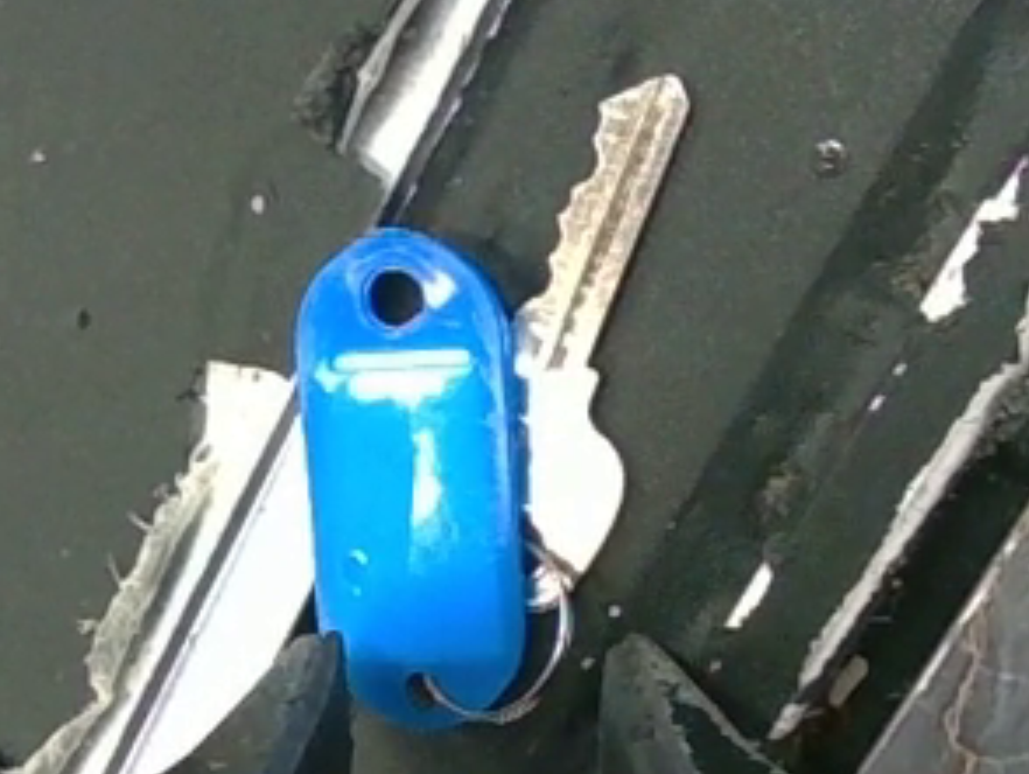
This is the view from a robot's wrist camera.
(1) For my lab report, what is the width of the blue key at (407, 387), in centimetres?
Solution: 2.0
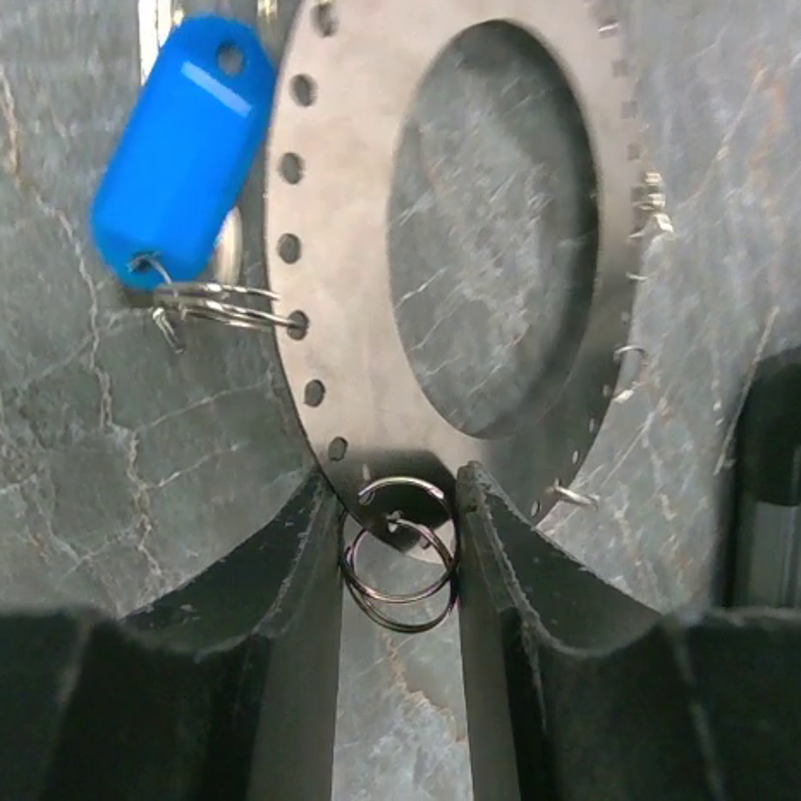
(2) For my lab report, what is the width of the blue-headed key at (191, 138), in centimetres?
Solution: 2.0
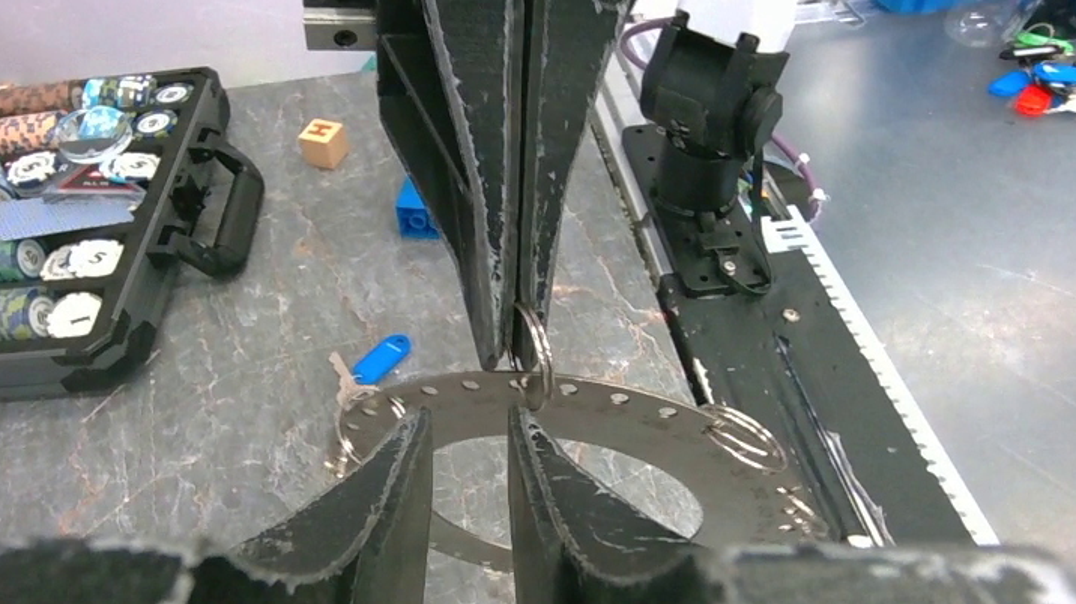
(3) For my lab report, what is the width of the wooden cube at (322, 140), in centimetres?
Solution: 4.2
